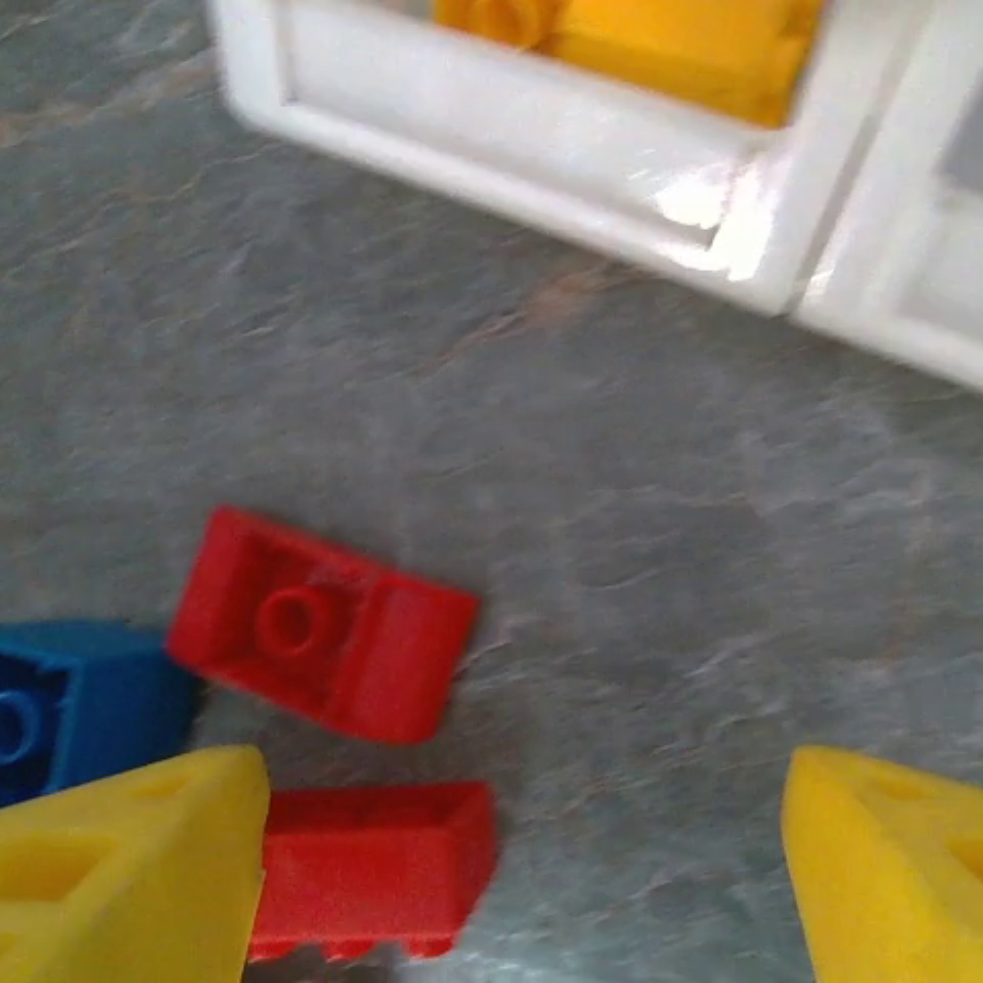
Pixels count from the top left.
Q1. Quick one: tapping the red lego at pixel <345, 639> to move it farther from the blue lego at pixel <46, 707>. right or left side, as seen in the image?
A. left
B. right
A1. A. left

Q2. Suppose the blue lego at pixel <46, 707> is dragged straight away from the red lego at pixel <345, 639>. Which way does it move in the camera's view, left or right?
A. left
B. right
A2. A. left

